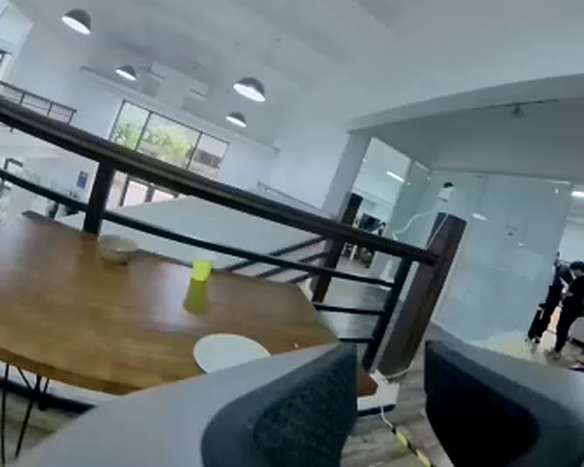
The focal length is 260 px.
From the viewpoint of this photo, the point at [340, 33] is 3.41m away.
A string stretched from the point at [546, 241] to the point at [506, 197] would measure 0.88m.
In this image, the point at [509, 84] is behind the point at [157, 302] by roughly 0.54m.
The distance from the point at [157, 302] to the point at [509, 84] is 2.19m.
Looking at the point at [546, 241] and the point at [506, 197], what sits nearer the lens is the point at [546, 241].
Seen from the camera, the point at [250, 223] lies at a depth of 2.62m.
